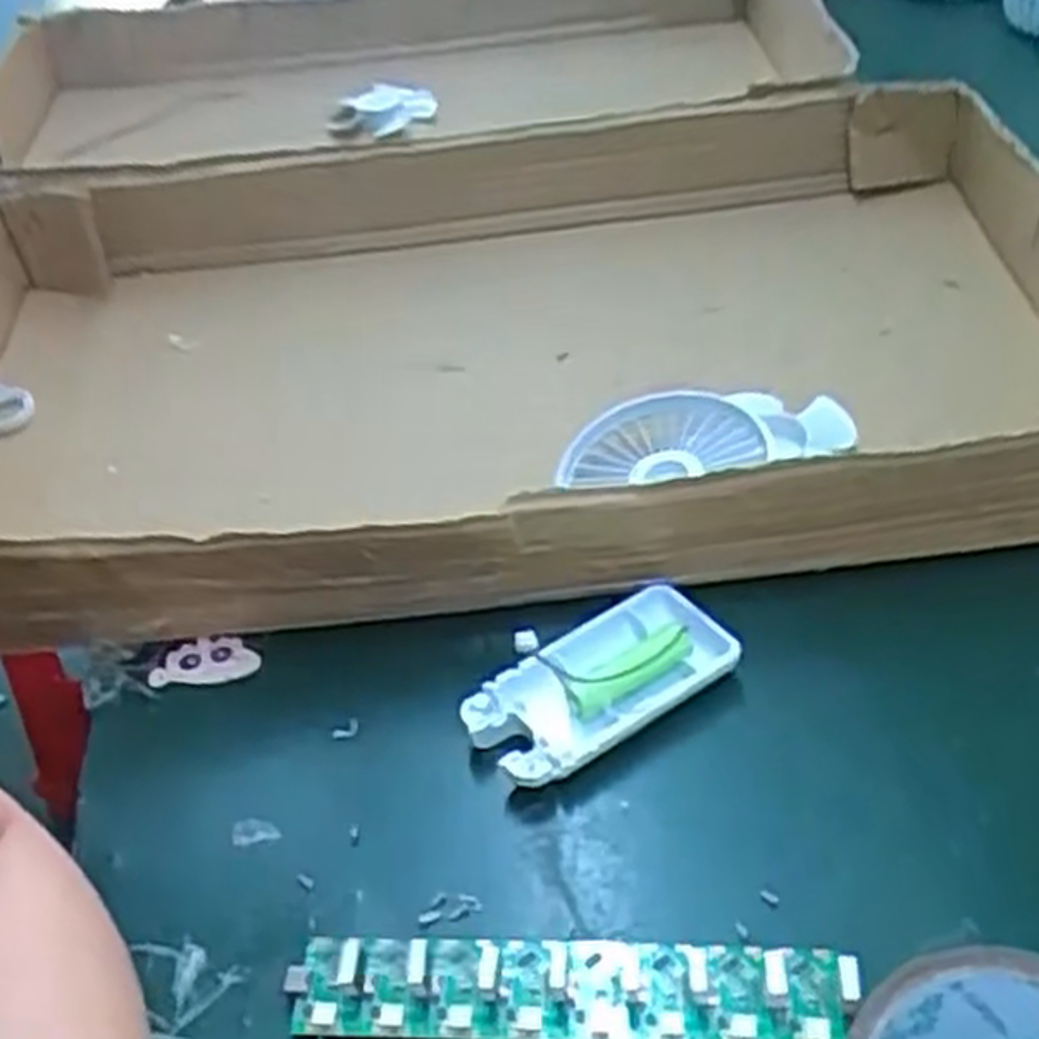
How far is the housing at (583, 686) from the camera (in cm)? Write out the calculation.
Edges: (474, 749), (697, 607)
True size ≈ 9.2 cm
Apparent size = √((697 - 474)² + (749 - 607)²) = 264 px
Focal length ≈ 1230 px
Distance from the camera = focal length · true size / apparent size = 1230 · 9.2 / 264 = 42.9 cm
